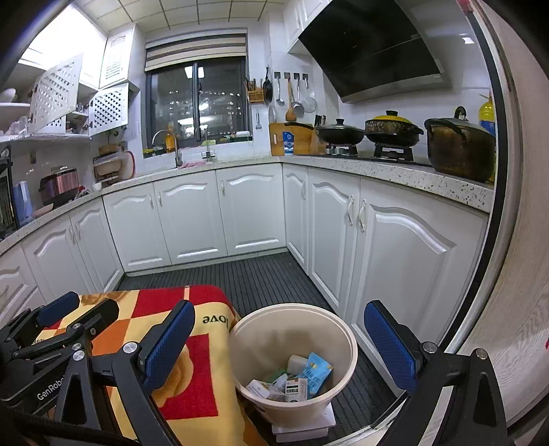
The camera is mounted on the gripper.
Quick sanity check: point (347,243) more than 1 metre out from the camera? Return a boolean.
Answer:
false
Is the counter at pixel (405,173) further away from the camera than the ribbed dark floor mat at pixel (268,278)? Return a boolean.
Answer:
false
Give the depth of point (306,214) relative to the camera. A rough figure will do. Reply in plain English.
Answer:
Seen from the camera, point (306,214) lies at a depth of 1.2 metres.
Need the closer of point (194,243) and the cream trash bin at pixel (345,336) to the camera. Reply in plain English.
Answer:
For point (194,243) versus the cream trash bin at pixel (345,336), closer to the camera is the cream trash bin at pixel (345,336).
